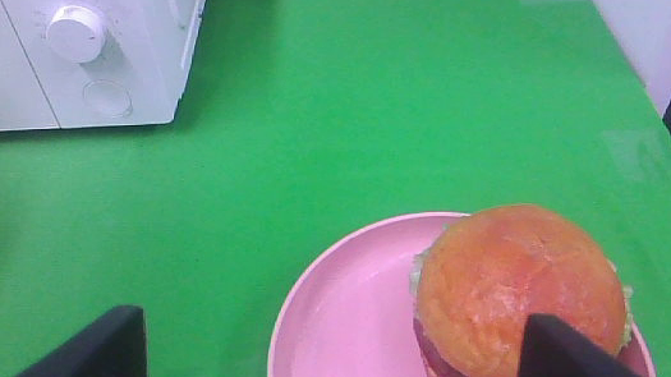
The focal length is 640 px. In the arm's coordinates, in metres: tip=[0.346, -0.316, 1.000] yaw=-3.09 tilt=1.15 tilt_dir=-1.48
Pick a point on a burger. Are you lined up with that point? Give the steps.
Burger: at (518, 303)
Going straight down, the gripper lands: below the picture
Gap right in the picture ≈ 0.073 m
Gap up in the picture ≈ 0.106 m
Picture right, in the arm's axes = (cos(yaw), sin(yaw)) = (cos(-3.09), sin(-3.09)) = (-0.999, -0.052)
Picture up, in the arm's axes = (-sin(yaw), cos(yaw)) = (0.052, -0.999)
Move = gap right × picture right + gap up × picture up = 0.073 × (-0.999, -0.052) + 0.106 × (0.052, -0.999) = (-0.067, -0.110) m
Goal = tip + move = (0.346, -0.316) + (-0.067, -0.110) = (0.279, -0.426) m
Distance to move = √((-0.067)² + (-0.110)²) = 0.129 m
Lined up (within 0.02 m)? 0.129 ≥ 0.02, so no
